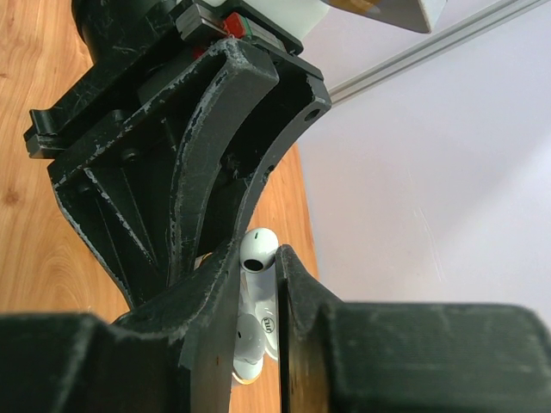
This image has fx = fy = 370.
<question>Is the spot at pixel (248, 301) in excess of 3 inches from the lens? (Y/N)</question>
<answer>Y</answer>
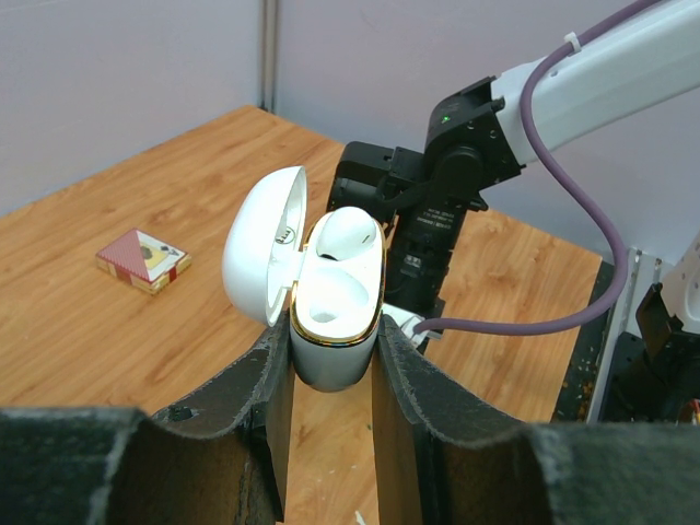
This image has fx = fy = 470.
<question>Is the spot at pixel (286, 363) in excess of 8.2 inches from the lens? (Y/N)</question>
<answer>N</answer>
